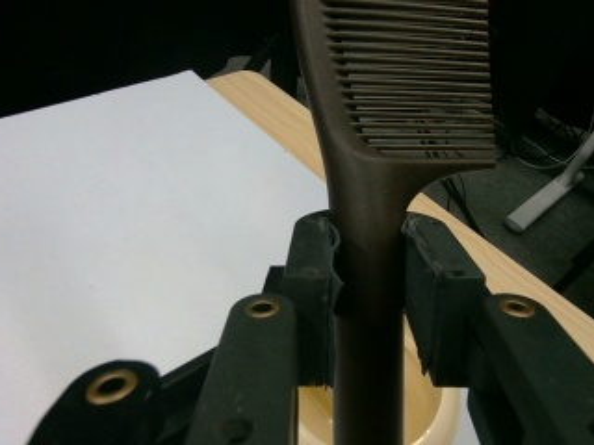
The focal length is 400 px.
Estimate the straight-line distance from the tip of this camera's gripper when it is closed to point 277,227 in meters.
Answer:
0.268

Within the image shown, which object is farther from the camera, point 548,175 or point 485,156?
point 548,175

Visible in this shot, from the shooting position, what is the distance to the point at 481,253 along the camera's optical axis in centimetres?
39.5

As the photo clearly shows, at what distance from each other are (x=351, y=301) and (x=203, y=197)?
12.52 inches

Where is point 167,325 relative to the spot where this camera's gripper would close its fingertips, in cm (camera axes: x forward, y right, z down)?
(19.3, -11.3, 6.7)

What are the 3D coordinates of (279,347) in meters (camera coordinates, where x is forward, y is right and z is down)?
(0.061, -0.003, 0.019)

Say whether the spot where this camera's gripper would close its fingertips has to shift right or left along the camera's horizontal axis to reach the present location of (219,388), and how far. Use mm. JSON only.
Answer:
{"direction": "left", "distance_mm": 29}

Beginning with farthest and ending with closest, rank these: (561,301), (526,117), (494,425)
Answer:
1. (526,117)
2. (561,301)
3. (494,425)

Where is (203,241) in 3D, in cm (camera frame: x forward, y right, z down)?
(35.8, -8.0, 1.7)

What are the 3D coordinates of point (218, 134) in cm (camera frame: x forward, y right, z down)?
(46.2, -8.8, -9.9)

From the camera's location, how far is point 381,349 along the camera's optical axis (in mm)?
97

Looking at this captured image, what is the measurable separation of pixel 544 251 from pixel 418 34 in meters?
1.435

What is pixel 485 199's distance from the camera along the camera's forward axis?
1428 millimetres

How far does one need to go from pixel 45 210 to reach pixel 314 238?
1.166 ft

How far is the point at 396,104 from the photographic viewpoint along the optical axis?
0.099m

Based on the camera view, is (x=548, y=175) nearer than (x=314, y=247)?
No

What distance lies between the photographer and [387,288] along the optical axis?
0.315 feet

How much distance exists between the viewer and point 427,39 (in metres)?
0.099

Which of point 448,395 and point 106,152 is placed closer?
point 448,395

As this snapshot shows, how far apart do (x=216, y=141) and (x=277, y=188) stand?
9.7 cm

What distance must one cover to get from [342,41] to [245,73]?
20.96 inches

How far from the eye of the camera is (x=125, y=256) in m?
0.343

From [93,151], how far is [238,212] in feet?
0.549

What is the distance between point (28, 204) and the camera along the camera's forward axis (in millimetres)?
371

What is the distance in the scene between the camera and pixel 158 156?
42.9 centimetres

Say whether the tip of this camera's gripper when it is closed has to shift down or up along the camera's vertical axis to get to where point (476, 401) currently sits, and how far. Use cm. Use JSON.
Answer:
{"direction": "down", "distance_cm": 2.4}

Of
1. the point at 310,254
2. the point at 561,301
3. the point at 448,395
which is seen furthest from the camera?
the point at 561,301
